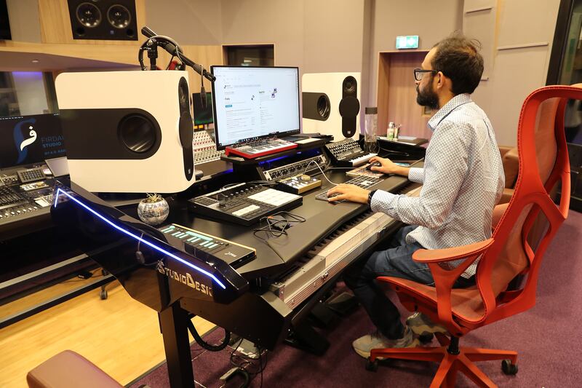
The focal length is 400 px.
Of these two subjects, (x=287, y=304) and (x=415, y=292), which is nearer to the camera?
(x=287, y=304)

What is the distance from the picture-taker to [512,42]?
414 cm

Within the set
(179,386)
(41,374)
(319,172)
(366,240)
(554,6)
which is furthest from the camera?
(554,6)

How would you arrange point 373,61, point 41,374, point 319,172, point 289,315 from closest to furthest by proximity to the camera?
point 41,374, point 289,315, point 319,172, point 373,61

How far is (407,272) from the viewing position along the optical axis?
1.62 m

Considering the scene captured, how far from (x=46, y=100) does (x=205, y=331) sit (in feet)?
9.12

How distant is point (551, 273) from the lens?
9.15 feet

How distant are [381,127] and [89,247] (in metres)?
4.85

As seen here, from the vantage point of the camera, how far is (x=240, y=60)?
6543 millimetres

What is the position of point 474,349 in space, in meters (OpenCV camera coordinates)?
(0.82, 0.69, 1.78)

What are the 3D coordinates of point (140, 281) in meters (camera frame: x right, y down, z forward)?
(-0.44, 0.26, 1.19)

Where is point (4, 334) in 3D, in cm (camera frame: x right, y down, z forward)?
(-157, 77, 219)

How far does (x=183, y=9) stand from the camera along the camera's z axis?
231 inches

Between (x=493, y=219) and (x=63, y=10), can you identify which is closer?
(x=493, y=219)

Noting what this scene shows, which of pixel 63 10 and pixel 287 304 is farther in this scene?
pixel 63 10

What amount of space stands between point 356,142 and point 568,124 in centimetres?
292

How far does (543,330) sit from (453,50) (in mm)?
1637

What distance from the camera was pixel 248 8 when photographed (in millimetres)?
6078

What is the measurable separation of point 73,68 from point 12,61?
45cm

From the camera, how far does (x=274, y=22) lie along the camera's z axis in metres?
5.96

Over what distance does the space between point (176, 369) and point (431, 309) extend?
0.93m

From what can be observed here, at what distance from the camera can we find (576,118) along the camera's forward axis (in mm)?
3984

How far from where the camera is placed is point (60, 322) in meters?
2.29
